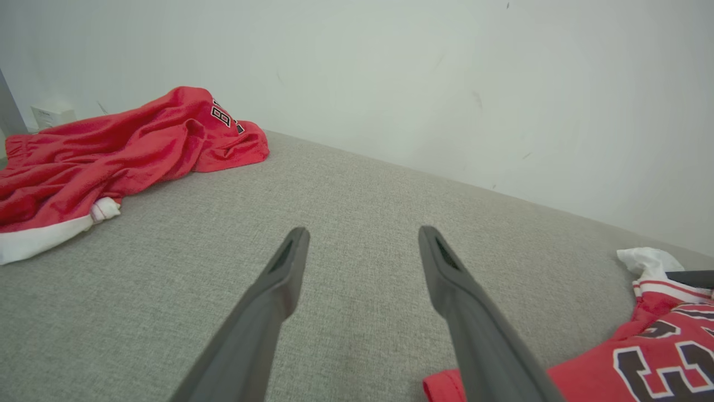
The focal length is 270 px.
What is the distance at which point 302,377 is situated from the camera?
0.137 m

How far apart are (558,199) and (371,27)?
0.588 metres

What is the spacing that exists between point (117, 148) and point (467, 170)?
63.0 cm

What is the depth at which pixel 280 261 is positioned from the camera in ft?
0.283

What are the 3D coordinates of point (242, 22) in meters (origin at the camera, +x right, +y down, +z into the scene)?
(-0.225, -0.338, 0.537)

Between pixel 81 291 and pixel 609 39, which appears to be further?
pixel 609 39

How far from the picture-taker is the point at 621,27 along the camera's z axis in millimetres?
466

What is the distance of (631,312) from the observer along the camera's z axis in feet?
0.746

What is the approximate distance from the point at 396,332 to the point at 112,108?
2.852 feet

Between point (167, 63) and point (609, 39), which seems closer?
point (609, 39)

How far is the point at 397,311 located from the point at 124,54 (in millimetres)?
791

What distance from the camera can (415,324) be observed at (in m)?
0.172

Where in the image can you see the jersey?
(642, 357)

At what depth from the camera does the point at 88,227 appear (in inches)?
7.11

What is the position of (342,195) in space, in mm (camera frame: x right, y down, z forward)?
(-14, 2, 276)

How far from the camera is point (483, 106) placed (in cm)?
57.1

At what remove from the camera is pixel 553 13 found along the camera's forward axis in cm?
47.2

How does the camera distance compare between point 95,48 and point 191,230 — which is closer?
point 191,230
